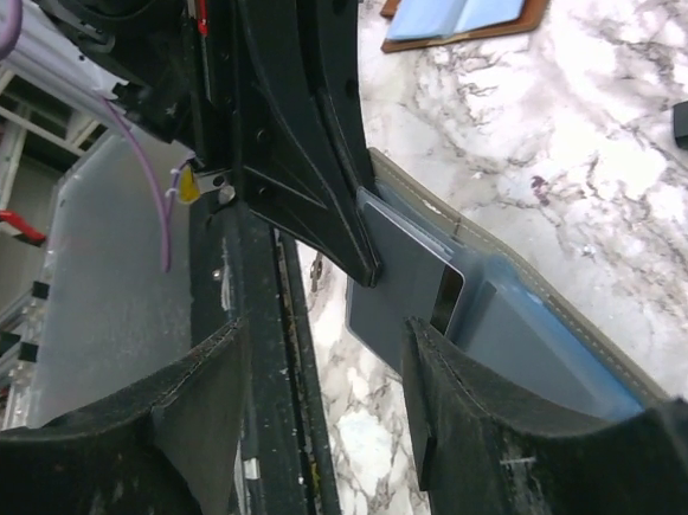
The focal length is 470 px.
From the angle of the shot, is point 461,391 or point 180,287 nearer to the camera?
point 461,391

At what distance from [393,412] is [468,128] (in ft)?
0.731

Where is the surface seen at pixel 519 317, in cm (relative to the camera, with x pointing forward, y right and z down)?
(15.1, 5.7, 2.0)

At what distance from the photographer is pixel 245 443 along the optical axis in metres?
0.389

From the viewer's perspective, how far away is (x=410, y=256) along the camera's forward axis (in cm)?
18.0

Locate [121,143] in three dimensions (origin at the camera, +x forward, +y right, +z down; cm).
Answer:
(83.4, -39.9, -20.4)

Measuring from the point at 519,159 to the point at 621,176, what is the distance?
0.069m

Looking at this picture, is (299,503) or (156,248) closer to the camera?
(299,503)

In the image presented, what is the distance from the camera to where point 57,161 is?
8.686 feet

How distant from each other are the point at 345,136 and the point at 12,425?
2.511 feet

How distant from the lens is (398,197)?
19.4 centimetres

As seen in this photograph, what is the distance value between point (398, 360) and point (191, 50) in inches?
6.29

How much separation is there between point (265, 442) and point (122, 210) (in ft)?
1.645

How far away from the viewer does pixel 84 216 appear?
823mm

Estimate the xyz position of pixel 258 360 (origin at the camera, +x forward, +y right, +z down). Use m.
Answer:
(0.417, -0.077, 0.093)

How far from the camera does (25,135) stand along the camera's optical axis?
2.470m

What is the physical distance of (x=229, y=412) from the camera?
0.395 ft

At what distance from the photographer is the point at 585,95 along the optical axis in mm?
314

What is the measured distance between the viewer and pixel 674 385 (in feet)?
0.741

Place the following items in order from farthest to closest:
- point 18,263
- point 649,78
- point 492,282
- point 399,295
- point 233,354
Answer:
point 18,263
point 649,78
point 399,295
point 492,282
point 233,354

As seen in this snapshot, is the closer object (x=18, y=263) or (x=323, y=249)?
(x=323, y=249)

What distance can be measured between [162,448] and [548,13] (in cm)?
40.3

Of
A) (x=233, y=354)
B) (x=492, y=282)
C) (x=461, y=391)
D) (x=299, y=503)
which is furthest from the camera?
(x=299, y=503)
